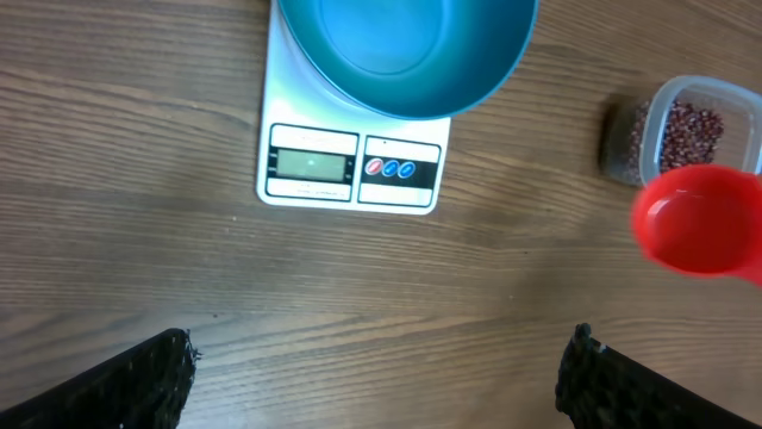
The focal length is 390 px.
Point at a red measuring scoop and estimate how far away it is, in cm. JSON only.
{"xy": [697, 210], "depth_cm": 22.5}
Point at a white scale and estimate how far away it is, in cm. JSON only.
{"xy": [350, 159], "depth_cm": 31.0}
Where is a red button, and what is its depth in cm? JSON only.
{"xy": [374, 166], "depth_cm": 31.8}
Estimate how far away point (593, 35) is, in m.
0.40
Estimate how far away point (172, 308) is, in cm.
29.9
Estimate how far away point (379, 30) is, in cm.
28.4
